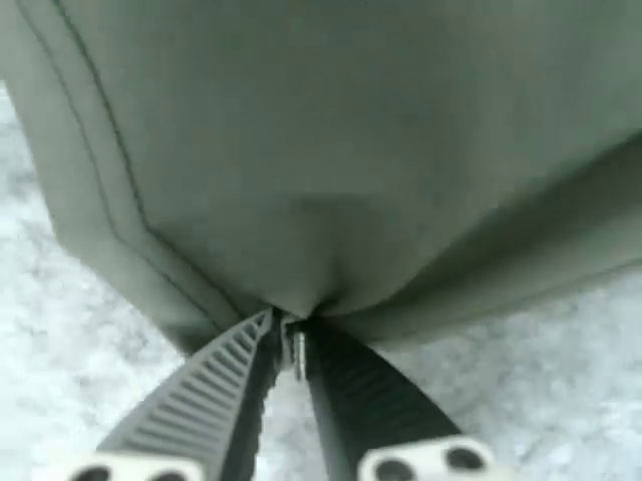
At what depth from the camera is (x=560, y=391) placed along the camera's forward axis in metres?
0.149

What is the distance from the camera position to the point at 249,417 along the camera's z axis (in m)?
0.091

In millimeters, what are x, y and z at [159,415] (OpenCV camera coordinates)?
(-29, 34, 87)

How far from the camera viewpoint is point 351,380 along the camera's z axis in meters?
0.097

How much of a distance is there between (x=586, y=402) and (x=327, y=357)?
104mm

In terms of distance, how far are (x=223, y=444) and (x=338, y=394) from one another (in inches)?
0.99

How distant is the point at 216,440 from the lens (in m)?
0.081

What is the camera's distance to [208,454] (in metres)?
0.078

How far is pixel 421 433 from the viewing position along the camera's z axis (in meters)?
0.082

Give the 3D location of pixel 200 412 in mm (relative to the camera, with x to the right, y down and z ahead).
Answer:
(-21, 33, 87)

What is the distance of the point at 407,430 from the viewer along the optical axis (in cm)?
8.3

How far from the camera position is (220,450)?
0.257ft

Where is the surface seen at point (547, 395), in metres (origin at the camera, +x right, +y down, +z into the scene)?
(0.078, 0.052, 0.151)

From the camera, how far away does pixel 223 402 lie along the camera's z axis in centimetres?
9.0

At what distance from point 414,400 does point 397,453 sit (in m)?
0.018
